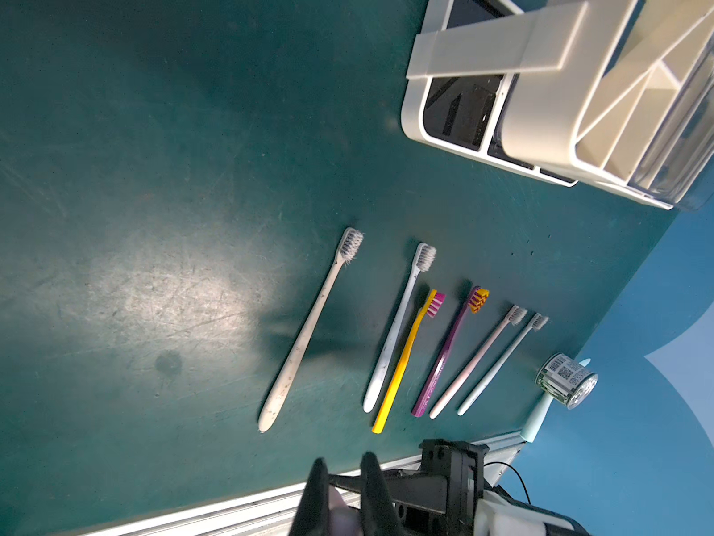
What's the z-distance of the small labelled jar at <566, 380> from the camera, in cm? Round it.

53 cm

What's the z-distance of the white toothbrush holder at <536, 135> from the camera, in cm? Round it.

14 cm

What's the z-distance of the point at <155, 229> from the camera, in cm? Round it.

16 cm

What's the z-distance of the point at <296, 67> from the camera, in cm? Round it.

17 cm

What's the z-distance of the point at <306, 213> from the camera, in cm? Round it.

20 cm

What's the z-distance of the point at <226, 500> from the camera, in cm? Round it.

28 cm

